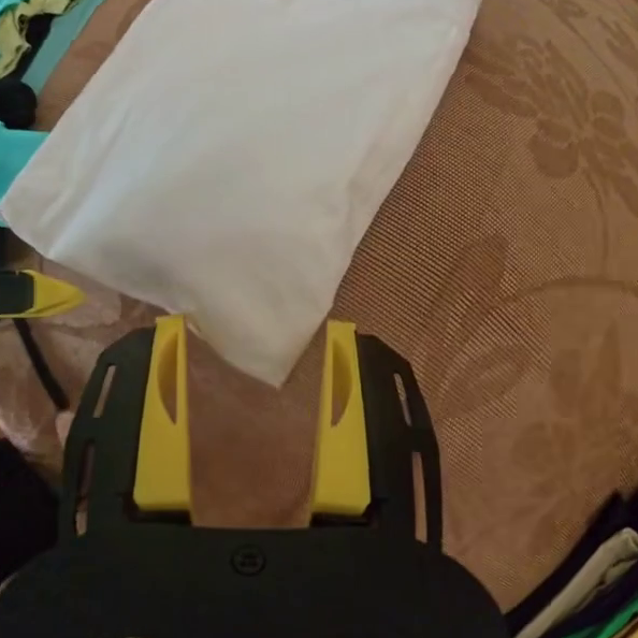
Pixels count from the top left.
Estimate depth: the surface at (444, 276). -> 197 mm.
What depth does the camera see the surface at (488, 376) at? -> 201 mm.
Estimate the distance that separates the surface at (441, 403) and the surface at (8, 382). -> 405 mm.
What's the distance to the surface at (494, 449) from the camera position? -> 204 mm.
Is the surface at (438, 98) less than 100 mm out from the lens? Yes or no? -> No.
